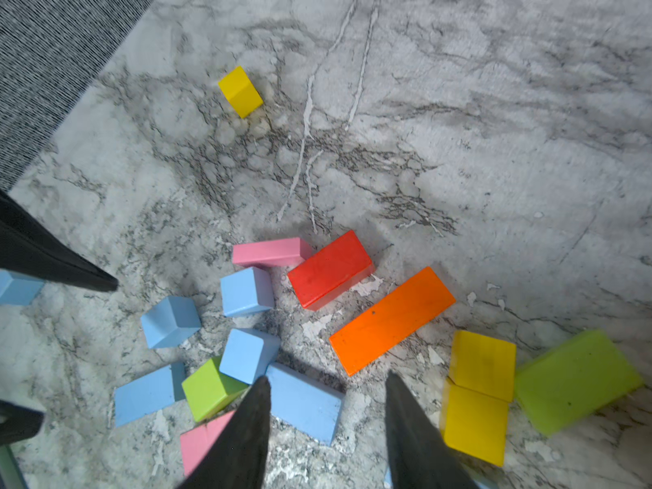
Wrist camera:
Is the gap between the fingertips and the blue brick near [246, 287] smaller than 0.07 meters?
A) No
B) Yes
A) No
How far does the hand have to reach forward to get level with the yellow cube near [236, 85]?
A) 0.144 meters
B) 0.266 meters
B) 0.266 meters
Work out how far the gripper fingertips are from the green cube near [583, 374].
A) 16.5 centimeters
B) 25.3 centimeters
A) 16.5 centimeters
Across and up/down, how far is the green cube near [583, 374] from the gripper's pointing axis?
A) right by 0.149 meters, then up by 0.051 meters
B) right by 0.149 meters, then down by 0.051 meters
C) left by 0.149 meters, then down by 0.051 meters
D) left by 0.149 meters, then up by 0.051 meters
B) right by 0.149 meters, then down by 0.051 meters
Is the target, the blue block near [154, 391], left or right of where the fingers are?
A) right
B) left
B) left
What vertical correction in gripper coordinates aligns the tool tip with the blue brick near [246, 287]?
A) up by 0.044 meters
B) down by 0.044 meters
B) down by 0.044 meters
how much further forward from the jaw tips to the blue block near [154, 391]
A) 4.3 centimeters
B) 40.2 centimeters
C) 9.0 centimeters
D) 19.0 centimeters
C) 9.0 centimeters
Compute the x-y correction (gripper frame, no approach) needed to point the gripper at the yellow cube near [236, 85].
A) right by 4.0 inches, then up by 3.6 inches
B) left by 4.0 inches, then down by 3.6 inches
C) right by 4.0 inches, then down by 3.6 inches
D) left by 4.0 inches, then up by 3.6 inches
D) left by 4.0 inches, then up by 3.6 inches
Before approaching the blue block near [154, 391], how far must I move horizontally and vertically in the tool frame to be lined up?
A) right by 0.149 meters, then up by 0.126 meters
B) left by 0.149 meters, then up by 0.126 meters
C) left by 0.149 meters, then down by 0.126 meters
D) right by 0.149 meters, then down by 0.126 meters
C) left by 0.149 meters, then down by 0.126 meters
